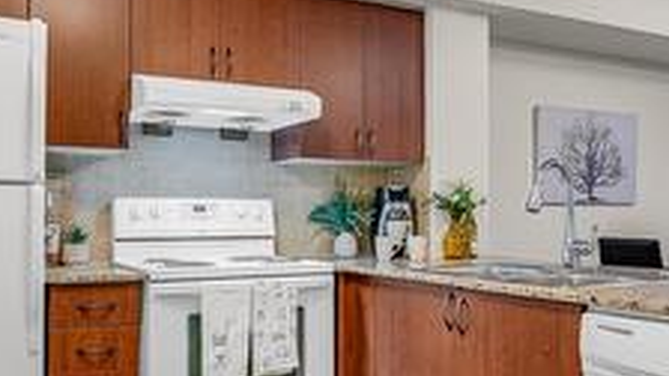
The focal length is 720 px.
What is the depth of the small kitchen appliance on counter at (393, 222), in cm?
343.4
